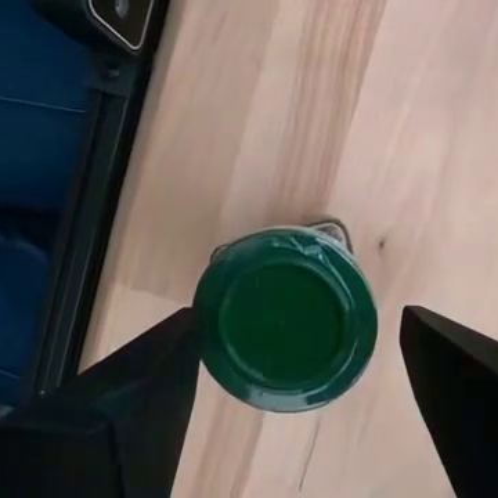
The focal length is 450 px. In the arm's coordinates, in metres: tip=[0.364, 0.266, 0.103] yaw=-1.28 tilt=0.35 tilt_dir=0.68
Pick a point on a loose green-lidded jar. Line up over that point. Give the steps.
Loose green-lidded jar: pixel (285, 323)
Spot straight below the gripper: (306, 325)
Error right in the image ≈ -0.005 m
Error up in the image ≈ 0.002 m
Image right, in the arm's axes = (cos(yaw), sin(yaw)) = (cos(-1.28), sin(-1.28)) = (0.287, -0.958)
Image up, in the arm's axes = (-sin(yaw), cos(yaw)) = (0.958, 0.287)
Move = error right · image right + error up · image up = -0.005 · (0.287, -0.958) + 0.002 · (0.958, 0.287) = (0.000, 0.005) m
New position = tip + move = (0.364, 0.266) + (0.000, 0.005) = (0.364, 0.271) m
Distance to move = √(0.000² + 0.005²) = 0.005 m
Lined up before moving (within 0.02 m)? 0.005 < 0.02, so yes
